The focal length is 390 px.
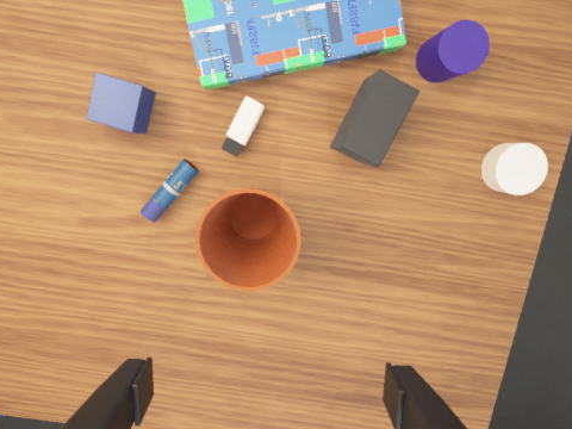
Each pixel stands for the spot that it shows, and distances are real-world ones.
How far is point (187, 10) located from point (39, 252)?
0.885 ft

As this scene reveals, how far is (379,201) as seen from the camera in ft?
1.252

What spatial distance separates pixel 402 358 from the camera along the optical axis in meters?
0.413

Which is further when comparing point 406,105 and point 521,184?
point 521,184

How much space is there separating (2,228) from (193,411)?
0.271 m

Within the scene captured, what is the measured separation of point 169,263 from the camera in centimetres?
38.3

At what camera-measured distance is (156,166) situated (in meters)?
0.365

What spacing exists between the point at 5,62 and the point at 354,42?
1.030ft

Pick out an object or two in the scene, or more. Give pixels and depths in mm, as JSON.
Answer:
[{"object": "cylinder", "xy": [453, 51], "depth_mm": 312}, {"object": "plug", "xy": [242, 125], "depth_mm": 348}, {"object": "cap", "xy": [515, 168], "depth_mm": 357}, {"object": "cup", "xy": [248, 240], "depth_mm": 374}, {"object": "battery", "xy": [169, 191], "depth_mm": 352}, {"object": "cube", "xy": [120, 104], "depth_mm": 316}]

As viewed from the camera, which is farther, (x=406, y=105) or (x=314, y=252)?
(x=314, y=252)

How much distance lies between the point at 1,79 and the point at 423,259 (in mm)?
436

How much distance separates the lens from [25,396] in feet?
1.320

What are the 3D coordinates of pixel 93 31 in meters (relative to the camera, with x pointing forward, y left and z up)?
(0.341, 0.173, 0.164)

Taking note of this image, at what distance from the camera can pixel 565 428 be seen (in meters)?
1.477

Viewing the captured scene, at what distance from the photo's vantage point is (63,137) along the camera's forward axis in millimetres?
357

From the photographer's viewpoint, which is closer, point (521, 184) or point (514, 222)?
point (521, 184)

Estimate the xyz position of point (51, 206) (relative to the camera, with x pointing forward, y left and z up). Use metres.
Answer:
(0.368, 0.228, 0.007)

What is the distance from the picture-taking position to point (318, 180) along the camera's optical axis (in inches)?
14.77
